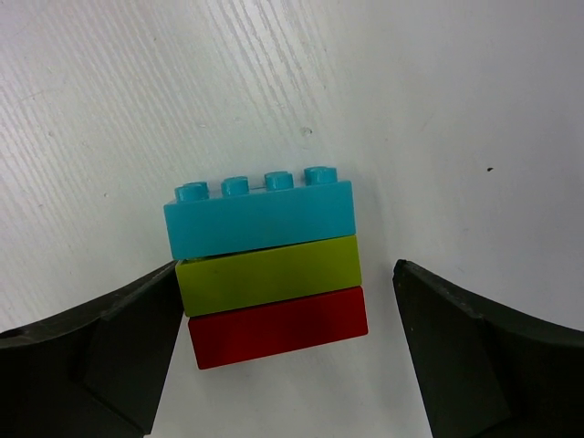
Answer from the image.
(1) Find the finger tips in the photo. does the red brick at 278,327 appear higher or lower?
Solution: lower
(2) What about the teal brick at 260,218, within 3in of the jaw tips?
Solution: yes
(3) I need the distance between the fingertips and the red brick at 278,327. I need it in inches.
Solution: 1.1in
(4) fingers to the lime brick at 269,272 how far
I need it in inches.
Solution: 1.0in
